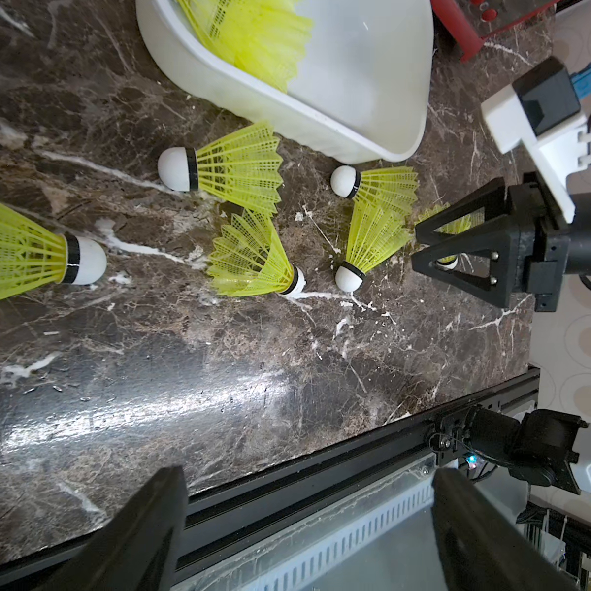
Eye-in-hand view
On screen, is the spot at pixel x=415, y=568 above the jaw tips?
No.

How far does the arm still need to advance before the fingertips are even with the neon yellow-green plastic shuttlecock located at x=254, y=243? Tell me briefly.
It's 200 mm.

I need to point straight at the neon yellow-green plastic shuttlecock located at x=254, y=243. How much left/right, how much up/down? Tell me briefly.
You'd go 43 mm to the left and 0 mm up.

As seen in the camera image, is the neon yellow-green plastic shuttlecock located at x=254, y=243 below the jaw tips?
No.

